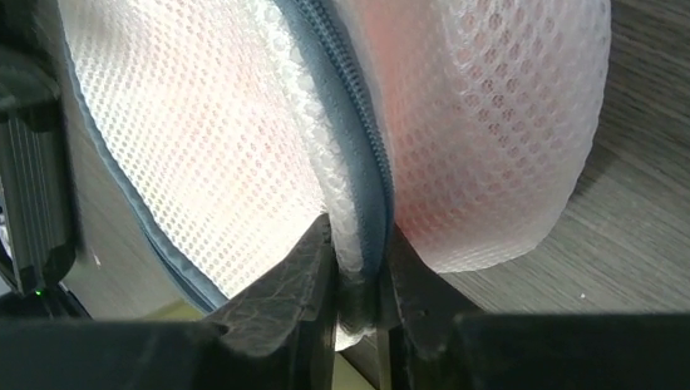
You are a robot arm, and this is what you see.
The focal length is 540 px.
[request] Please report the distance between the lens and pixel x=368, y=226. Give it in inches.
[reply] 4.0 inches
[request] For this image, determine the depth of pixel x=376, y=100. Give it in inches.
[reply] 3.9 inches
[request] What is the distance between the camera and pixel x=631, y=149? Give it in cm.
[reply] 15.3 centimetres
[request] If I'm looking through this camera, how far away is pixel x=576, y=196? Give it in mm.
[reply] 170 millimetres
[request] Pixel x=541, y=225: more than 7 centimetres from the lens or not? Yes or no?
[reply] yes
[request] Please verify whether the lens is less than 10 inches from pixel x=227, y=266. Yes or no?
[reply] yes
